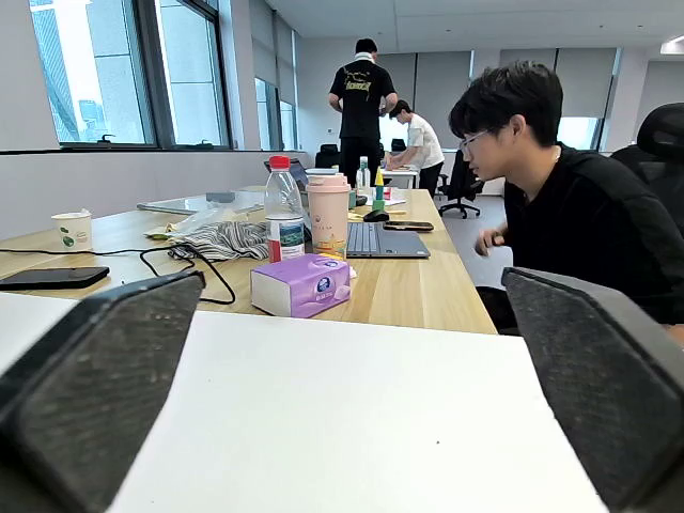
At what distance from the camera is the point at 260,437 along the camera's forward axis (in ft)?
0.893

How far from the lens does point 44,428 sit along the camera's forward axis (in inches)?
1.84

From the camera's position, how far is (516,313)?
0.303 feet

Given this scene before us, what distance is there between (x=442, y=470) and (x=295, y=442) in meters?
0.118

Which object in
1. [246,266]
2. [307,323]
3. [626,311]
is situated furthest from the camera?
[246,266]

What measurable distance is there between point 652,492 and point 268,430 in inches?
10.92

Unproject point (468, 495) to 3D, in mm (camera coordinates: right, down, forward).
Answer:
(86, 160, 229)

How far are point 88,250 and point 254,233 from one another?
398 millimetres

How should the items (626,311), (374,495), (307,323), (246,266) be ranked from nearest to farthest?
(626,311)
(374,495)
(307,323)
(246,266)

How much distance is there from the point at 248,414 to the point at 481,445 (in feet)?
0.667

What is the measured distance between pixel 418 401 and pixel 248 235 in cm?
63.9

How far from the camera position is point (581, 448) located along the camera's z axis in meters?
0.068

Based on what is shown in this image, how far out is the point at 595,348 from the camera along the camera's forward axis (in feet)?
0.206

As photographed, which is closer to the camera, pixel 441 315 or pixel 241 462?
pixel 241 462

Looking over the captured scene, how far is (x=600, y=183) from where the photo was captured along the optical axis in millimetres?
695

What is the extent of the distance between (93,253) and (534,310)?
922 millimetres

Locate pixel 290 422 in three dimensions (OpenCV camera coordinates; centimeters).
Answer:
(-5.1, 13.7, 28.8)

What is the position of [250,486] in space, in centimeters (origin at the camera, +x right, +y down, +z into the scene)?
(-6.9, 15.6, 23.3)

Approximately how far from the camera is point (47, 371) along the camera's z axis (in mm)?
48

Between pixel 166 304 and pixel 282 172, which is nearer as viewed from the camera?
pixel 166 304

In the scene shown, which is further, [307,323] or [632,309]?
[307,323]

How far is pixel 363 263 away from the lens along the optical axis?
0.756m

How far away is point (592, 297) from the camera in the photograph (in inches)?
2.56
